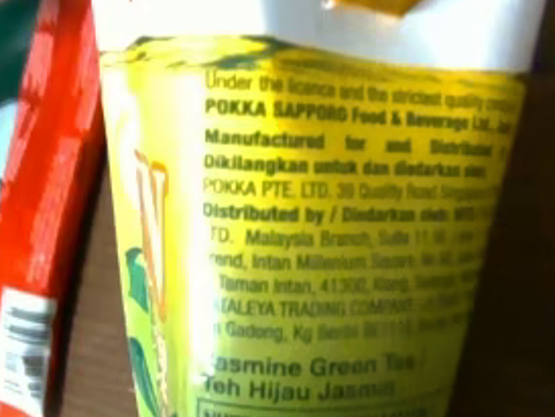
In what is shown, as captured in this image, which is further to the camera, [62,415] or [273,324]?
[62,415]

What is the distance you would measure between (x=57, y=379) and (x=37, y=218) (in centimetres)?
4.5

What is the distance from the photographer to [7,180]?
0.594ft

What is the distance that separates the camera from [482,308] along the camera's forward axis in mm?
111

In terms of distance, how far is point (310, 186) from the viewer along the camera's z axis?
5.6cm

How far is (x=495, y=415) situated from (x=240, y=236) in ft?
0.233

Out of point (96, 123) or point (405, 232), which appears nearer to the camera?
point (405, 232)

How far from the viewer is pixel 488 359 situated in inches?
4.30

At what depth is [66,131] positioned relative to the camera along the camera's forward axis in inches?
6.95

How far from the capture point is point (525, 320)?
0.350 feet

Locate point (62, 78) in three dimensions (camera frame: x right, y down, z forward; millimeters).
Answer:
(-59, -35, 180)

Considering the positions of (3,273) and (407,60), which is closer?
(407,60)

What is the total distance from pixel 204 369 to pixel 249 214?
0.60 inches

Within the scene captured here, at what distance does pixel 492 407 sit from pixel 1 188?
140mm

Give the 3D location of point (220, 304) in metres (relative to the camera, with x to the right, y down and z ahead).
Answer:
(-0.005, 0.009, 0.059)

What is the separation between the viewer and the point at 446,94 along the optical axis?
0.058 m

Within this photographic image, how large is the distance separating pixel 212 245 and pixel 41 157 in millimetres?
134

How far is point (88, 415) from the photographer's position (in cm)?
16.9

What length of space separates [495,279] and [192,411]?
0.219ft

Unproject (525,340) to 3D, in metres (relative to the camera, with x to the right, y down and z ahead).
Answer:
(0.040, 0.021, 0.106)

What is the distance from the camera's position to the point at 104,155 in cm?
17.8
